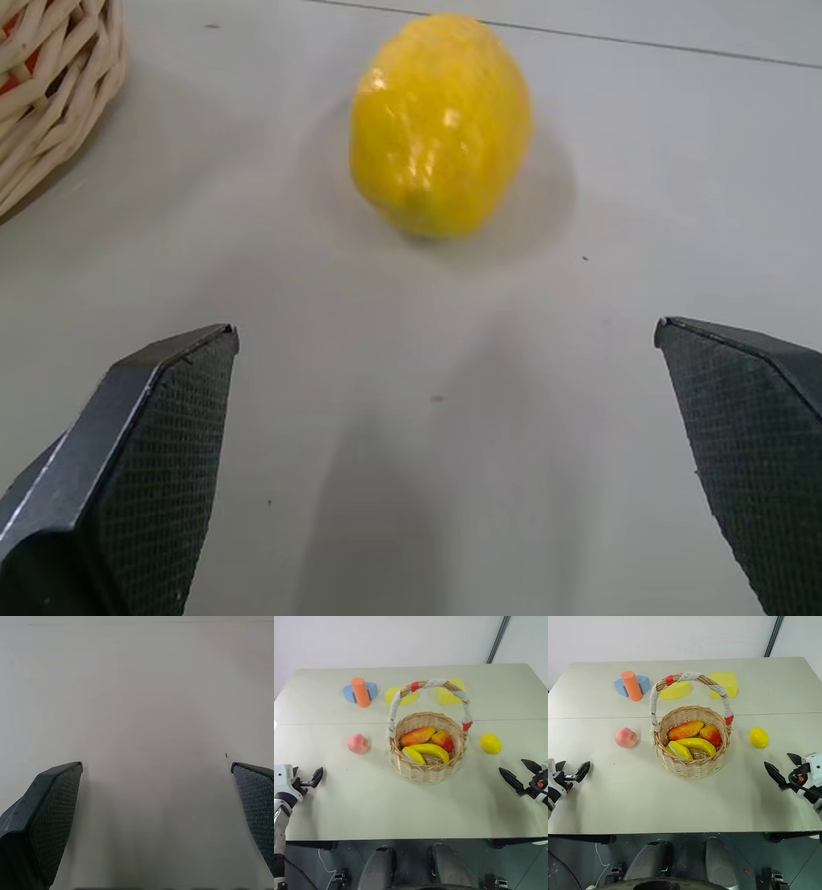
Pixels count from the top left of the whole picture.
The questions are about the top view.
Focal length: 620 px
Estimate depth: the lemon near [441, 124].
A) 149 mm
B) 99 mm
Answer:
A
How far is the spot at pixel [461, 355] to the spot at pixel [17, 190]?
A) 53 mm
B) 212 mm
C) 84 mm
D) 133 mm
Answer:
D
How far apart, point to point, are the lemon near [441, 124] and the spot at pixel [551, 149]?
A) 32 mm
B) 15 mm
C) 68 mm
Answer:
C
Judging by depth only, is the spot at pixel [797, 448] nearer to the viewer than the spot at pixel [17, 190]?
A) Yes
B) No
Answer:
A
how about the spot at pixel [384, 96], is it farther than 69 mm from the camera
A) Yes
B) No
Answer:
A
